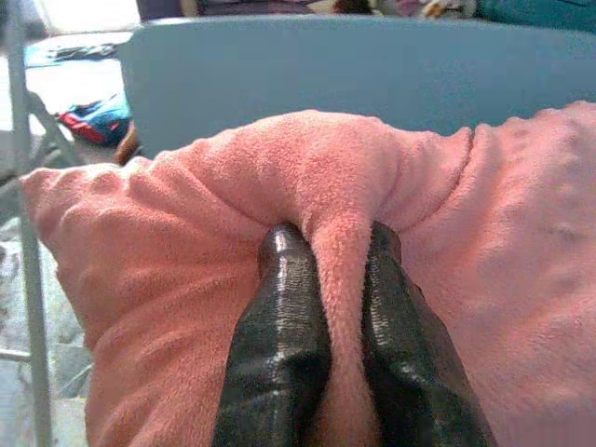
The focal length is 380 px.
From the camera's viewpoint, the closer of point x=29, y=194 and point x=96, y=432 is point x=96, y=432.
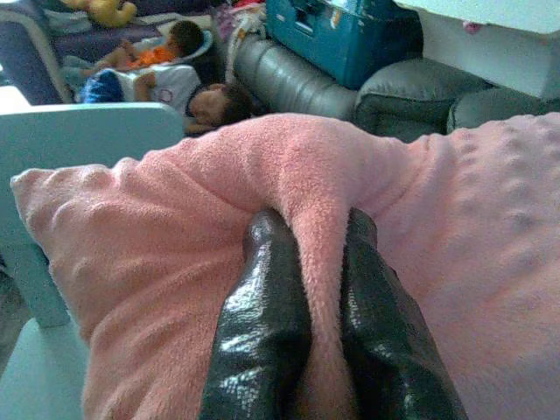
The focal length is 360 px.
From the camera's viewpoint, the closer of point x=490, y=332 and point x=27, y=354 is point x=490, y=332.
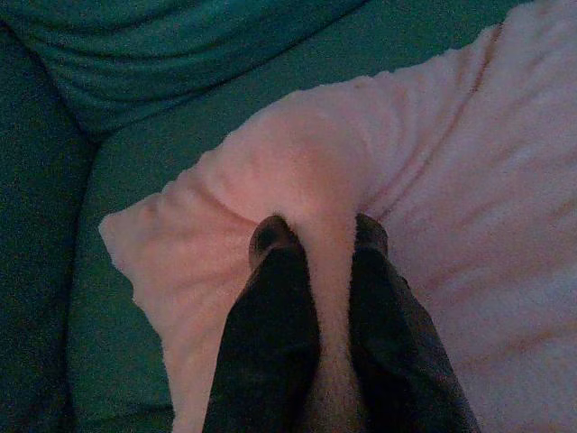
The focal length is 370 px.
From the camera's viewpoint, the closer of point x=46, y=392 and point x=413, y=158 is point x=413, y=158.
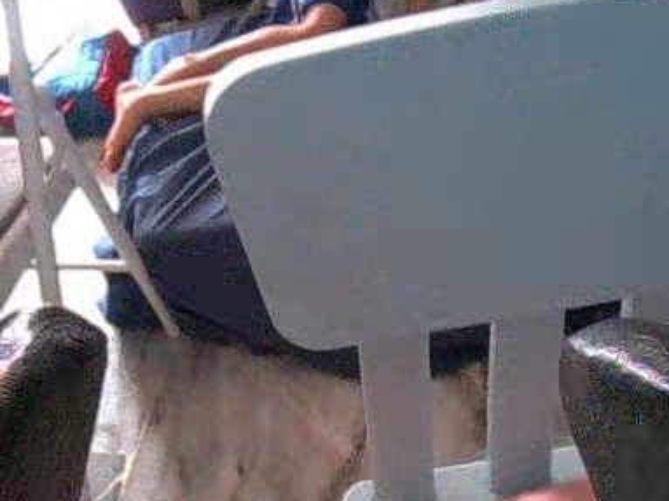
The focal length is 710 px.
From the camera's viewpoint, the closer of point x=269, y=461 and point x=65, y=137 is point x=65, y=137.
